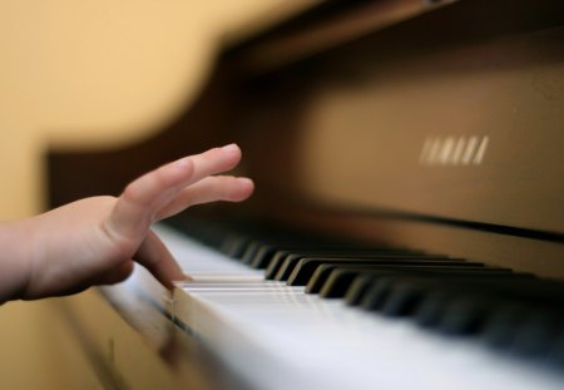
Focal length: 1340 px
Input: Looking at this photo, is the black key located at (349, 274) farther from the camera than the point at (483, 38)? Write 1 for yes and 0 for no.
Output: 0
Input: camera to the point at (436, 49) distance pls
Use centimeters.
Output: 72.3 cm.
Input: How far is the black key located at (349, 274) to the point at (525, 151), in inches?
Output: 4.9 in.
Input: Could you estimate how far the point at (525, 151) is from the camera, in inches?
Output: 24.4 in.
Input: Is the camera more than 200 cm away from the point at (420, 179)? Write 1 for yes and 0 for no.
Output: 0
